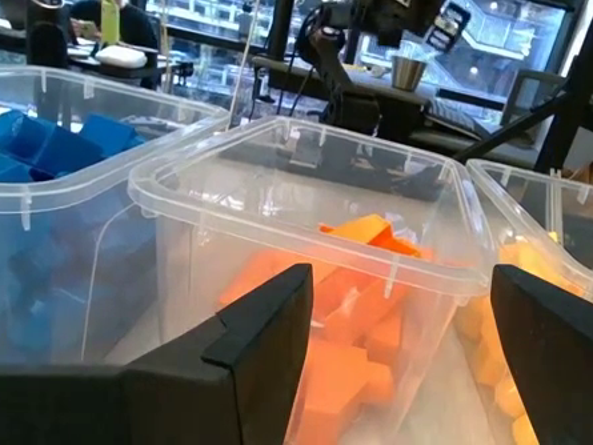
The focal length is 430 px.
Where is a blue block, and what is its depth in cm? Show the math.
Location: (29, 139)
Opposite edges: (35, 168), (54, 124)
Span in the image = √((54 - 35)² + (168 - 124)²) = 48 px
Physical span ≈ 3.2 cm
Depth = focal length × physical span / span in the image = 430 × 3.2 / 48 = 28.7 cm
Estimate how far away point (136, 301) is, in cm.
30.4
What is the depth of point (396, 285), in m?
0.200
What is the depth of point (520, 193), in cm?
42.7
